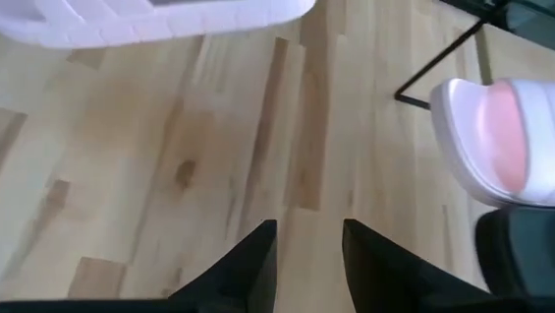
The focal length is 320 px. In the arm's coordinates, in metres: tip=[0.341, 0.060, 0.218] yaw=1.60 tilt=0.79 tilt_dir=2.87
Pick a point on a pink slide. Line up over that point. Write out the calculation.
Pink slide: at (512, 124)
Going straight down, the gripper lands at: (229, 282)
Error right in the picture ~ 0.172 m
Error up in the picture ~ 0.098 m
Picture right, in the arm's axes = (cos(yaw), sin(yaw)) = (cos(1.60), sin(1.60)) = (-0.029, 1.000)
Picture up, in the arm's axes = (-sin(yaw), cos(yaw)) = (-1.000, -0.029)
Move = error right * picture right + error up * picture up = 0.172 * (-0.029, 1.000) + 0.098 * (-1.000, -0.029) = (-0.103, 0.169) m
Target = tip + move = (0.341, 0.060) + (-0.103, 0.169) = (0.238, 0.229) m
Length of the move = sqrt((-0.103)**2 + 0.169**2) = 0.198 m
Lined up already (within 0.02 m)? 0.198 >= 0.02, so no
